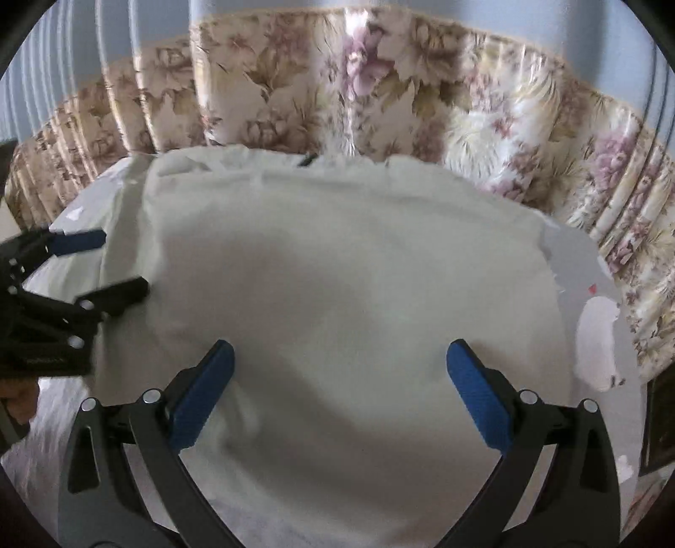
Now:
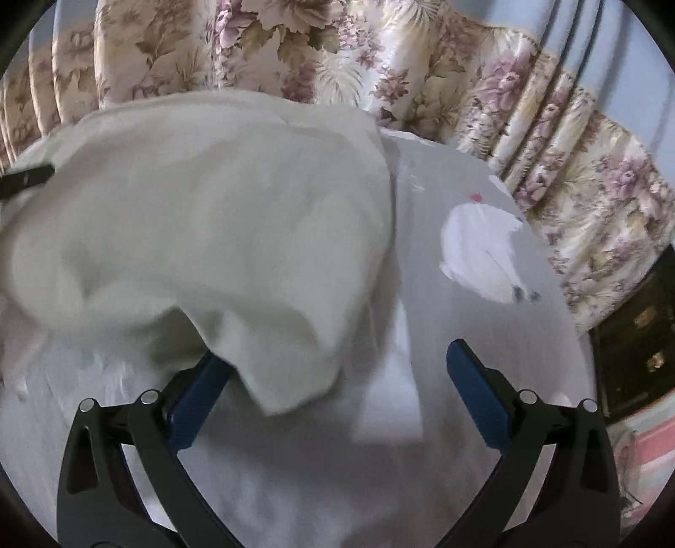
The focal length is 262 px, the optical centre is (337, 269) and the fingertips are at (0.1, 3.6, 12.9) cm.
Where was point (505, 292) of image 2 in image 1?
[604, 380]
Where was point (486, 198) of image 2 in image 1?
[598, 288]
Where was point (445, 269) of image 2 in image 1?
[575, 369]
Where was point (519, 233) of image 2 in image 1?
[618, 321]
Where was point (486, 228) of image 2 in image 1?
[597, 323]
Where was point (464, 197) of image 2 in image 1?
[587, 291]
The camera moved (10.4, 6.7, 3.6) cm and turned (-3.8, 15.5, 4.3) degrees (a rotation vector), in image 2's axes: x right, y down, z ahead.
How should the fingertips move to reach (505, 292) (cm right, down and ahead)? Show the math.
Match in image 1: (604, 380)
Lens distortion: too large to triangulate
Estimated depth ≈ 17.4 cm
Right of the camera ≈ 13.2 cm
Down from the camera ≈ 1.8 cm
Offset = (right, down, depth) - fingertips = (13.2, 1.8, 17.4) - (0.1, 3.6, 12.9) = (13.1, -1.8, 4.5) cm
Would the fingertips close on that exact spot? no
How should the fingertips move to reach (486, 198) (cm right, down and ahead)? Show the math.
Match in image 1: (598, 288)
Lens distortion: too large to triangulate
Estimated depth ≈ 26.0 cm
Right of the camera ≈ 17.3 cm
Down from the camera ≈ -8.2 cm
Offset = (right, down, depth) - fingertips = (17.3, -8.2, 26.0) - (0.1, 3.6, 12.9) = (17.2, -11.8, 13.1) cm
Would the fingertips close on that exact spot? no
